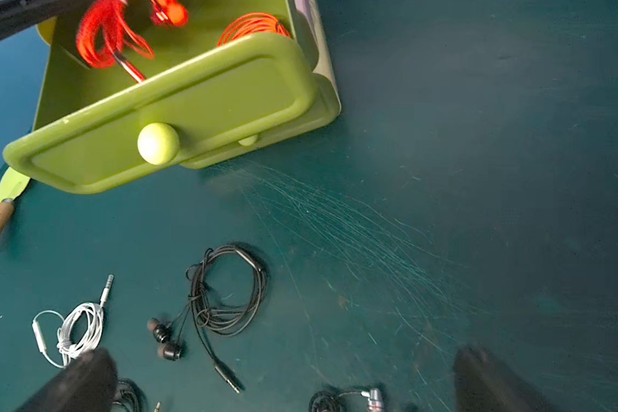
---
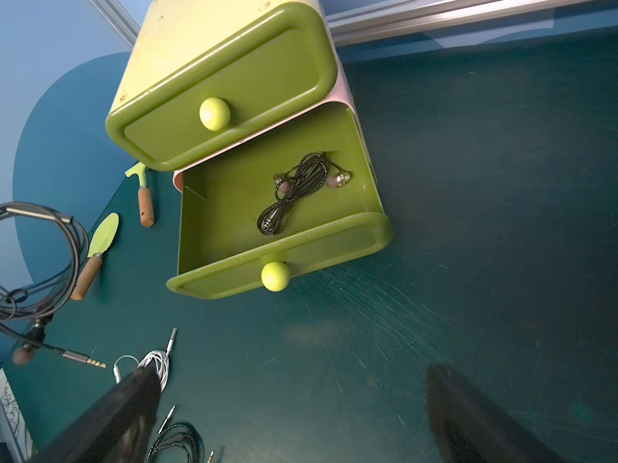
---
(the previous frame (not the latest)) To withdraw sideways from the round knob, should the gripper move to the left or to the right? right
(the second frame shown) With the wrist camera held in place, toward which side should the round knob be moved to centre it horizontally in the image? right
